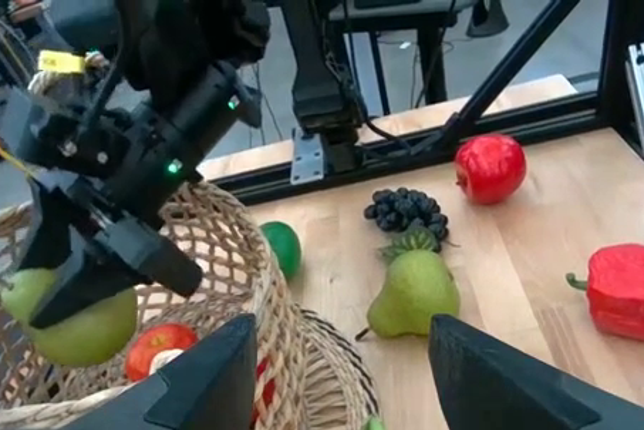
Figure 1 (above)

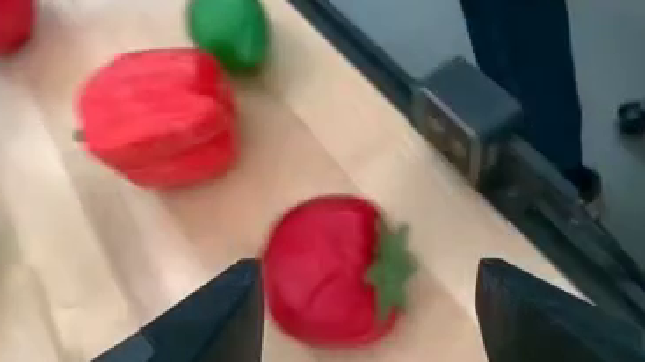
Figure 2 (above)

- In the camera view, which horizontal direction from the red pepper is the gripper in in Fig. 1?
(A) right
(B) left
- (B) left
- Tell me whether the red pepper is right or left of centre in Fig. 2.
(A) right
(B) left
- (B) left
